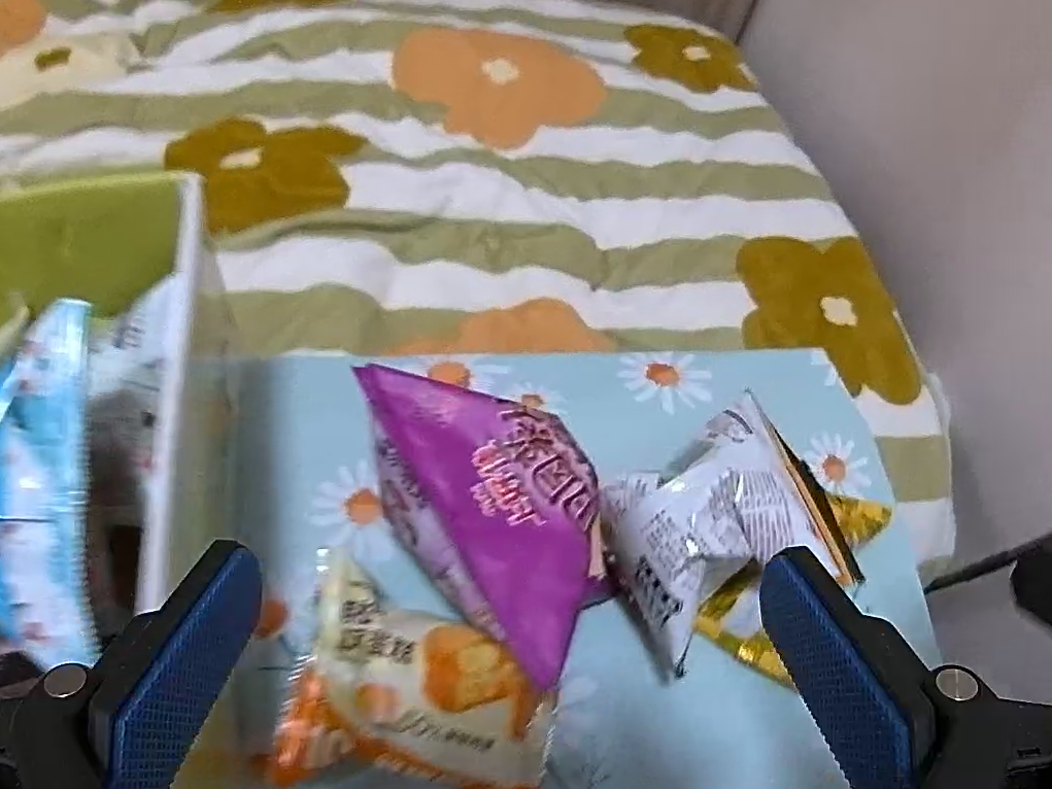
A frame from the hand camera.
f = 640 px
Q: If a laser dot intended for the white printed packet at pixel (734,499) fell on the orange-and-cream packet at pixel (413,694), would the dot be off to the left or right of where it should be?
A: left
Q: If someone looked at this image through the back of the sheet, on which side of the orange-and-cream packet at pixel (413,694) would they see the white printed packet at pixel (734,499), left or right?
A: left
